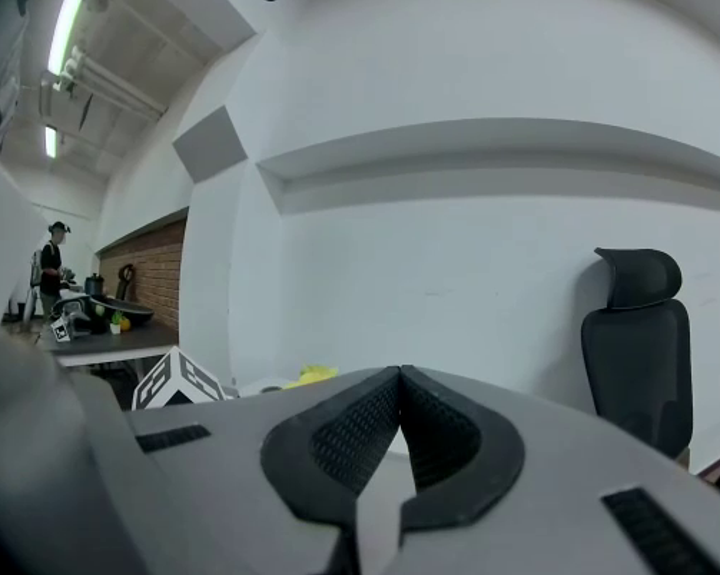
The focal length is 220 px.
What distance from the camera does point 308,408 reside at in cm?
7.6

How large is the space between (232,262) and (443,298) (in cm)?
64.4

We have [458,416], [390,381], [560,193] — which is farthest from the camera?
[560,193]

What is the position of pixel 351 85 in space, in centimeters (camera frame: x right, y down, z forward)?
(-5.6, -64.2, 52.7)

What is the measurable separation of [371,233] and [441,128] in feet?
1.21

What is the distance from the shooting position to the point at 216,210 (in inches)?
27.75

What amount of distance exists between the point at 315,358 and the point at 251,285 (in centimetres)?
32.5

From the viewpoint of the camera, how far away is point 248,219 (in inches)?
27.01

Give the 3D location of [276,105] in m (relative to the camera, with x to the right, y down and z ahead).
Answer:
(-0.350, -0.676, 0.653)

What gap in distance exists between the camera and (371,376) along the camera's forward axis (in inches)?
3.97

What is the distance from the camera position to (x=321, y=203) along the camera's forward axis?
73.7 cm

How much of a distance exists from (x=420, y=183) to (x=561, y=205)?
44.1cm

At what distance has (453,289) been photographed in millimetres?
565

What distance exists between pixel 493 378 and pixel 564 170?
66.7cm

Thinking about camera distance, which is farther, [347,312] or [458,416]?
[347,312]

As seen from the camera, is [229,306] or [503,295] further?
[229,306]

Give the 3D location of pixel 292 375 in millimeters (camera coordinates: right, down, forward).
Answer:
(-250, 322, 781)

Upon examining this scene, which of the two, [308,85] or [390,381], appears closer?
[390,381]

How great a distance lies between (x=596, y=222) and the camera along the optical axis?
38.3 centimetres

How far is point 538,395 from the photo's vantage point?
0.46 meters

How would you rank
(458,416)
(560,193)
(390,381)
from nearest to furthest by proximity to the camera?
(458,416) → (390,381) → (560,193)

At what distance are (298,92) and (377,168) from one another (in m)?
0.44

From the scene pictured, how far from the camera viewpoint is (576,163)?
0.39 meters
